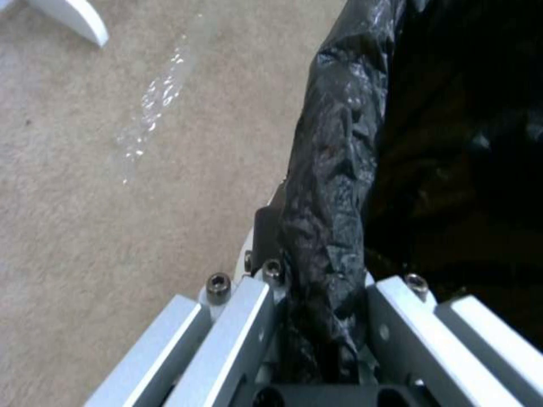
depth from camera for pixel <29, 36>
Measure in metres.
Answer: It's roughly 0.473 metres from the lens.
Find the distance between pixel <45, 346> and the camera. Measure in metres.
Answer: 0.332 metres or so.
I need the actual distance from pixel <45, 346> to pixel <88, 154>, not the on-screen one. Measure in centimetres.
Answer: Around 21.2 centimetres.
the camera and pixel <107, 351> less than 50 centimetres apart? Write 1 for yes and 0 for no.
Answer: 1
